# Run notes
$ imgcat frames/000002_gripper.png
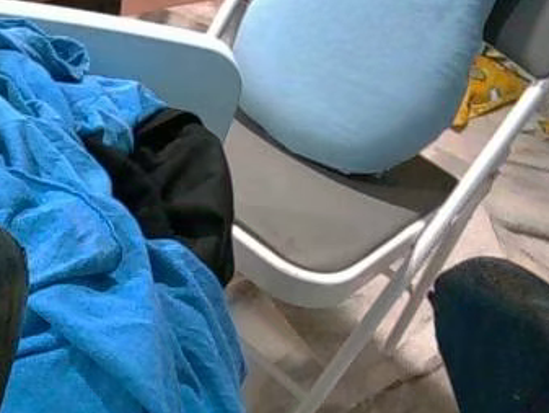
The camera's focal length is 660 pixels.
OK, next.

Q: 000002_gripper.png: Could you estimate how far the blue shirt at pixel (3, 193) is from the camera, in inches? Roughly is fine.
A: roughly 11 inches
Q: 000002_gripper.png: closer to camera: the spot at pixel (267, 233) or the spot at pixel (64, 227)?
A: the spot at pixel (64, 227)
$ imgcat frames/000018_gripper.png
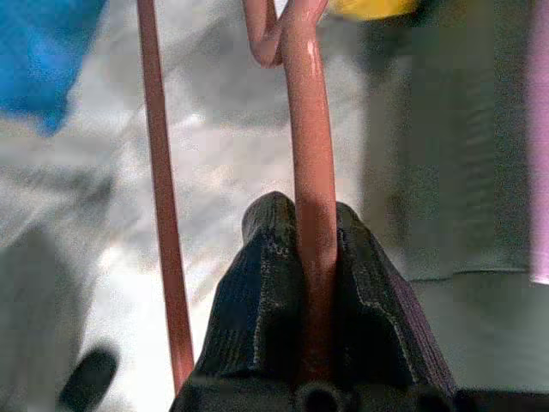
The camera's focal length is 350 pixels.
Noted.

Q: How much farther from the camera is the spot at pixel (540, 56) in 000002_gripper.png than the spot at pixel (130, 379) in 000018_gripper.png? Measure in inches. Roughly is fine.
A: 6 inches
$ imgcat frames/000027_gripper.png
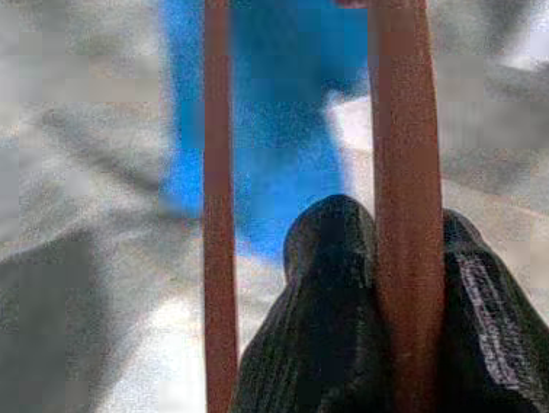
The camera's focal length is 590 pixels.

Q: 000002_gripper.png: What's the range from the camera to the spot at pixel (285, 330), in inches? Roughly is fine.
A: roughly 46 inches
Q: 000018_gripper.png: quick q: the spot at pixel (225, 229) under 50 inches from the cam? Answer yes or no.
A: yes
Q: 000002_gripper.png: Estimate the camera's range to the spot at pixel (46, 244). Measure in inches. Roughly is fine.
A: roughly 10 inches
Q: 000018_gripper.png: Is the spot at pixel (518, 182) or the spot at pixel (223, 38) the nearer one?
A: the spot at pixel (518, 182)
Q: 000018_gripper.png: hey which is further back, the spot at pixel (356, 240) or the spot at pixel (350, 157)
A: the spot at pixel (350, 157)
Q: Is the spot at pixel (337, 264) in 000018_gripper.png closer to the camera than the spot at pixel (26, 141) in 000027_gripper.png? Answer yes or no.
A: yes
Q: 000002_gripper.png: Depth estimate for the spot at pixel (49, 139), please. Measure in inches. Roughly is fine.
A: roughly 13 inches
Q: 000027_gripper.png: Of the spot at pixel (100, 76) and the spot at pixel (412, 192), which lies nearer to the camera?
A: the spot at pixel (412, 192)
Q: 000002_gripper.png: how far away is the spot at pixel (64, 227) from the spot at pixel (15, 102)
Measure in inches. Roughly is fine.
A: roughly 4 inches
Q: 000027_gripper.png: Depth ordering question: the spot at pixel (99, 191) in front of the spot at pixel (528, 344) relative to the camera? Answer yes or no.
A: no
